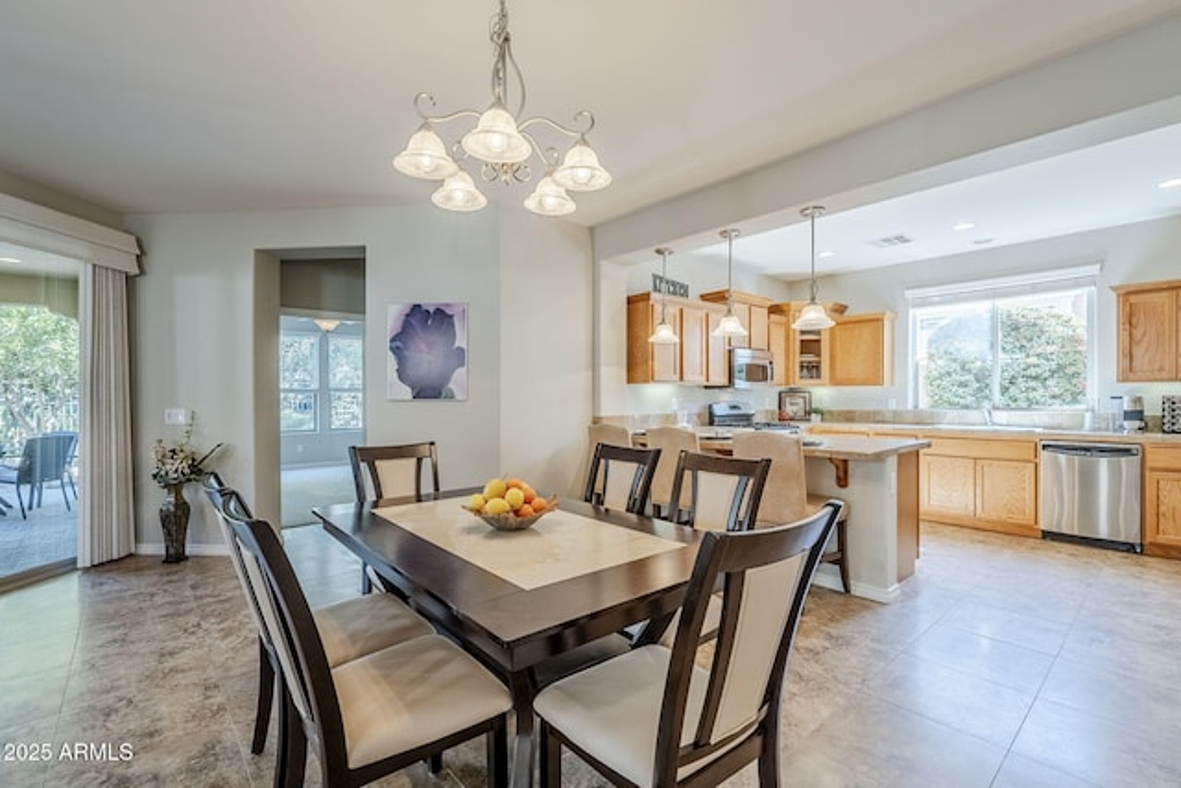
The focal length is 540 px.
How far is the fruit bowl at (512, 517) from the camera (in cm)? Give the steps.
Edge pixels: (463, 509), (557, 503)
Real span ≈ 33.6 cm
Span in pixels = √((557 - 463)² + (509 - 503)²) = 94 px
Distance = focal length × real span / span in pixels = 540 × 33.6 / 94 = 193.0 cm
